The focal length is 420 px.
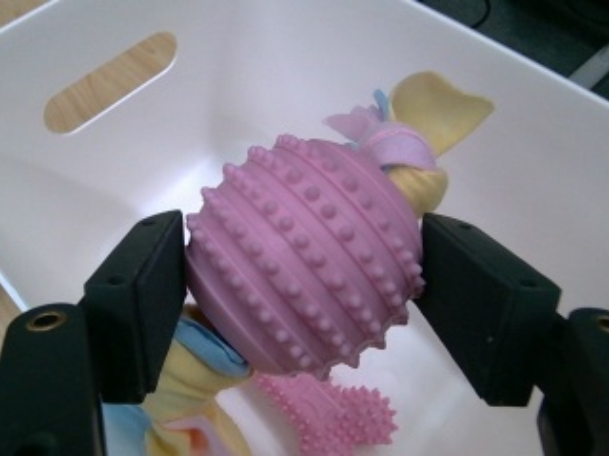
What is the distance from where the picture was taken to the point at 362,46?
20.6 cm

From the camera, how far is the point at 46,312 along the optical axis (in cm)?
6.3

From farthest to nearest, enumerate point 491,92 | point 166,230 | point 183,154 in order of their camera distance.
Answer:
point 183,154, point 491,92, point 166,230

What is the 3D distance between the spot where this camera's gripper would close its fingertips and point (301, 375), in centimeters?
12.1

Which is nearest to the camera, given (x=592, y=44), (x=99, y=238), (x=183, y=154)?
(x=99, y=238)

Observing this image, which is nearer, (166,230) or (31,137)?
(166,230)

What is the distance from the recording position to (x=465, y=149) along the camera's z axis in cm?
20.7

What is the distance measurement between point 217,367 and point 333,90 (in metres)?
0.186

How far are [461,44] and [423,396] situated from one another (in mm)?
182

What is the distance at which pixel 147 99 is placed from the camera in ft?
0.751

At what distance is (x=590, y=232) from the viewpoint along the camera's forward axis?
18.5 centimetres

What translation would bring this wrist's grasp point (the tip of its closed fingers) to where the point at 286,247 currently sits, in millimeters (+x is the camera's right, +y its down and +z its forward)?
(-2, -2, -30)

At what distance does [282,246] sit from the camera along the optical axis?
8.3 cm

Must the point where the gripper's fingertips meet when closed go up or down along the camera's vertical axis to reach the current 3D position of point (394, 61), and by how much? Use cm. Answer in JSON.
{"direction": "up", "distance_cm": 8.6}

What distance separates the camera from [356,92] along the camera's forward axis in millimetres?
228

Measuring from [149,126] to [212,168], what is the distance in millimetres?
62

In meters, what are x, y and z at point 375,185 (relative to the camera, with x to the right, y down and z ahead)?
(0.015, -0.009, 0.090)

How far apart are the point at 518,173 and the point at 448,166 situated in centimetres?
3.4

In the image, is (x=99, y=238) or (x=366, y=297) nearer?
(x=366, y=297)

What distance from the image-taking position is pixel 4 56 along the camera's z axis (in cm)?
15.6

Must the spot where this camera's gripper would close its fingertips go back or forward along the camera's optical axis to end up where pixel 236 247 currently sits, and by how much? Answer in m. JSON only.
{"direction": "back", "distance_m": 0.027}

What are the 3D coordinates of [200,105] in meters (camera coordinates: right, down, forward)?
(-0.068, -0.080, 0.265)

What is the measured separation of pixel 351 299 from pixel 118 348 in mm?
44

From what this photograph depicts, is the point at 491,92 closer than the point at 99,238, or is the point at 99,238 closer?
the point at 491,92

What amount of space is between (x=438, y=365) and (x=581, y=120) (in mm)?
148

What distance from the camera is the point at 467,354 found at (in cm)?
8.2

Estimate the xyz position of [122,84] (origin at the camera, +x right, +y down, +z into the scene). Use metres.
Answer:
(-0.154, -0.122, 0.336)
